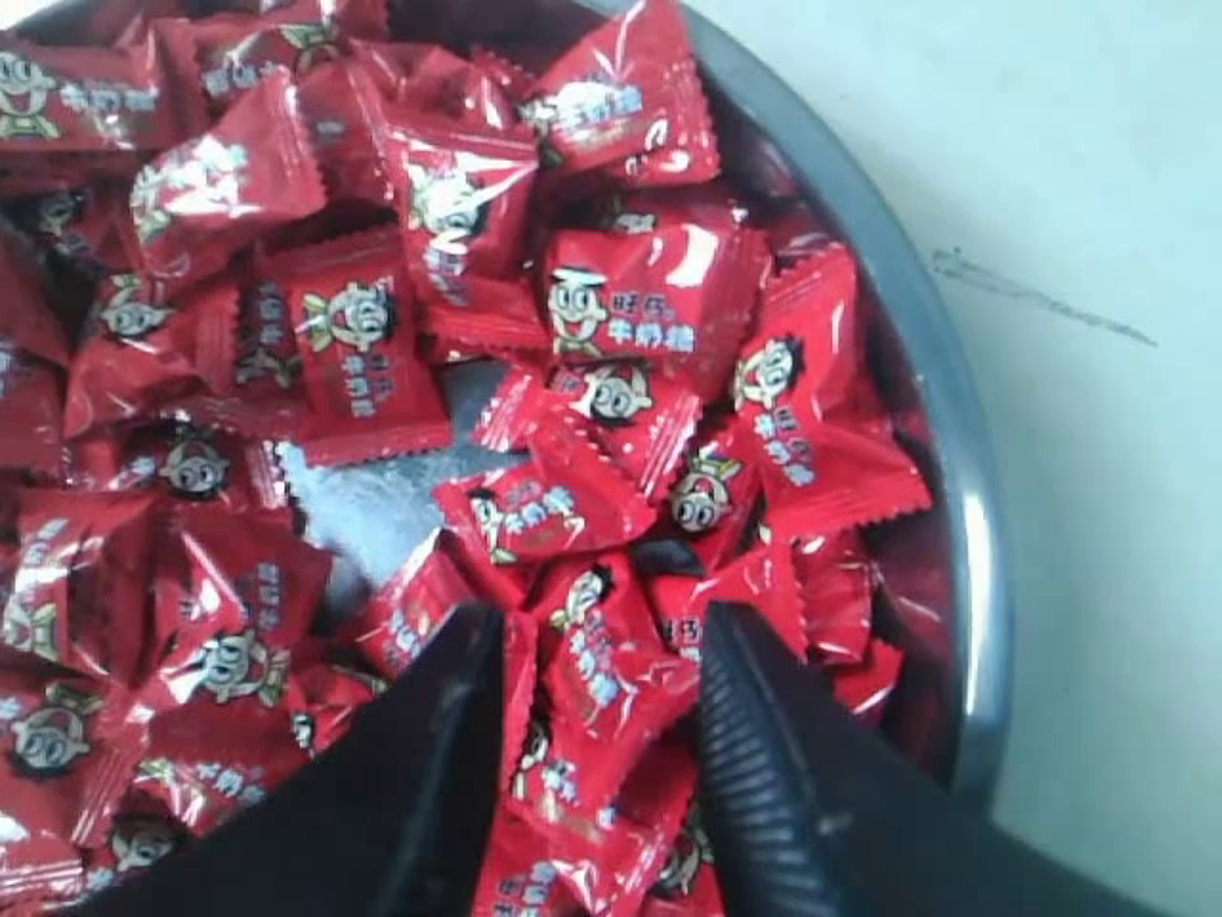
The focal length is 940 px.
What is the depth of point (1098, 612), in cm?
16.9
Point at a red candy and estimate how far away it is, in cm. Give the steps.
Location: (205, 199)
Opposite edges: (137, 236), (307, 134)
Size in pixels = √((307 − 137)² + (236 − 134)²) = 198 px
Actual size ≈ 3.4 cm
Depth = focal length × actual size ÷ size in pixels = 940 × 3.4 ÷ 198 = 16.1 cm
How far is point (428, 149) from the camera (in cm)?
15.6
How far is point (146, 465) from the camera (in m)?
0.18
